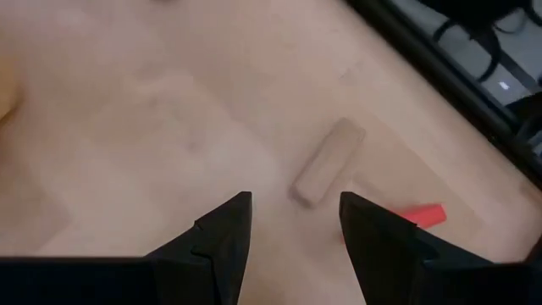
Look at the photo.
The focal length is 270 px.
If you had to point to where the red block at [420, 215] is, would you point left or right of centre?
Right.
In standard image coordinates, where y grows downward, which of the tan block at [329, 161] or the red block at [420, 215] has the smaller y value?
The tan block.
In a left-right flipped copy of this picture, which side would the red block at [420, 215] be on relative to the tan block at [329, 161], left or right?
Left.
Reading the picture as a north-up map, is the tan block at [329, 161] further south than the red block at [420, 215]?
No.
